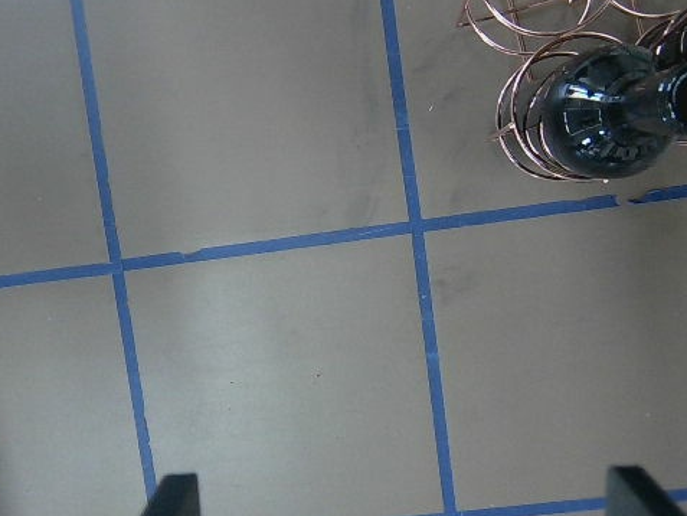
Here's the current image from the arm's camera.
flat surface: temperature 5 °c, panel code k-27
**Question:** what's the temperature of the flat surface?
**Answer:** 5 °c

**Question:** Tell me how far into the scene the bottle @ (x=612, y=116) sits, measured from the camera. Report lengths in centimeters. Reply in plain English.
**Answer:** 33.4 cm.

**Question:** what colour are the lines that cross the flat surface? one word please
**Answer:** blue

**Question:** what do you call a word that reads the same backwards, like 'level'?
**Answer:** a word like that is called a palindrome.

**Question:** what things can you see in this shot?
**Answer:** there's a dark glass bottle in a coppery wire rack, a surface marked with tape, and the gripper's two tips.

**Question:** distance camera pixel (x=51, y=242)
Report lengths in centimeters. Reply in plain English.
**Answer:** Maybe 54.8 cm.

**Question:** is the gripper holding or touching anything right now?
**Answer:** no, nothing

